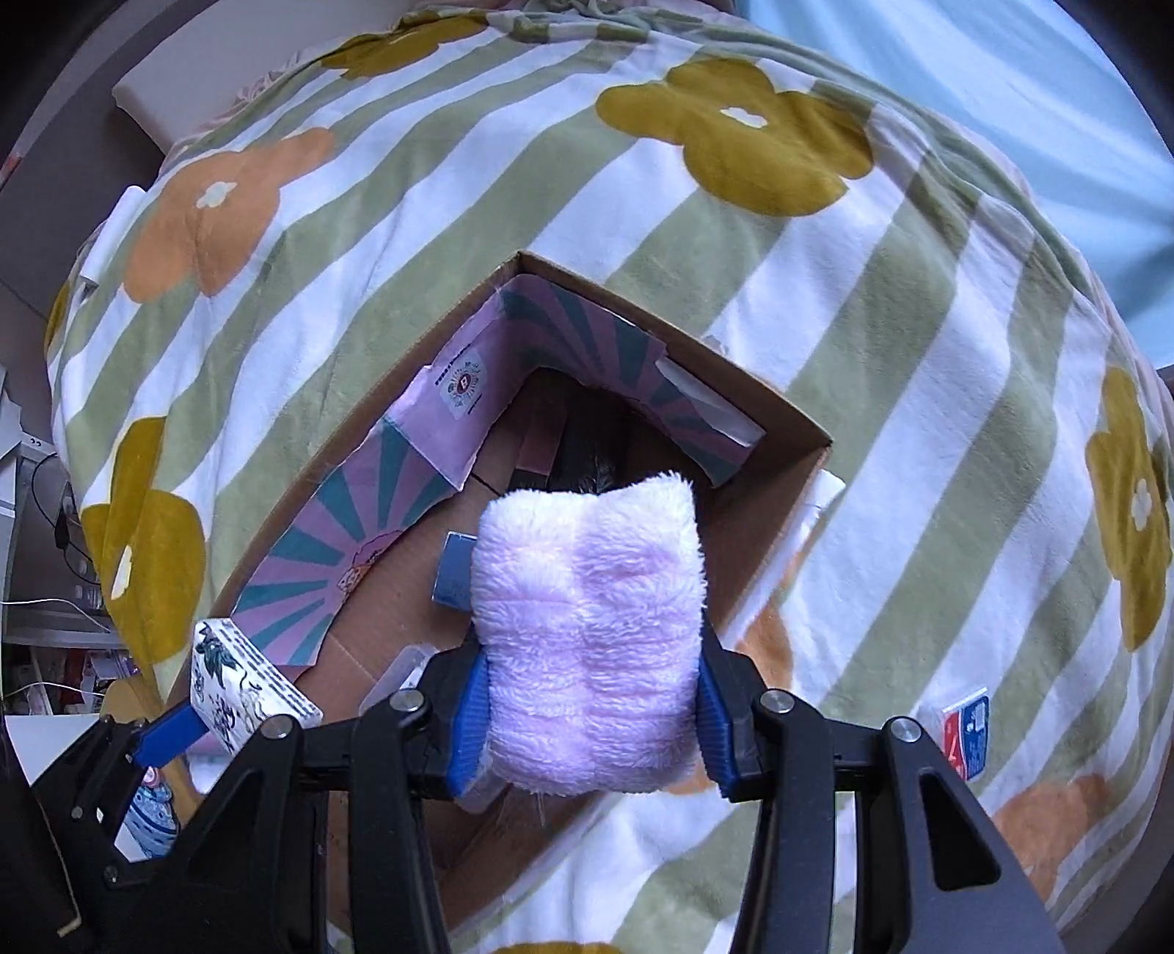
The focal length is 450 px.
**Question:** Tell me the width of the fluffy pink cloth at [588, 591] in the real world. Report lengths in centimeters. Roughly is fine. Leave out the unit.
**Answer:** 5

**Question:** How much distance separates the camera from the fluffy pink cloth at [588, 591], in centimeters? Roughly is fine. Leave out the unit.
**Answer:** 9

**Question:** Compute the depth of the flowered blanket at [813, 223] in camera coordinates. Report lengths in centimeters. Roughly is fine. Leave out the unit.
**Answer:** 26

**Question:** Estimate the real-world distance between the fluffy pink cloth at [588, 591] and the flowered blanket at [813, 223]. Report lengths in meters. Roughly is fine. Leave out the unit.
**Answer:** 0.33

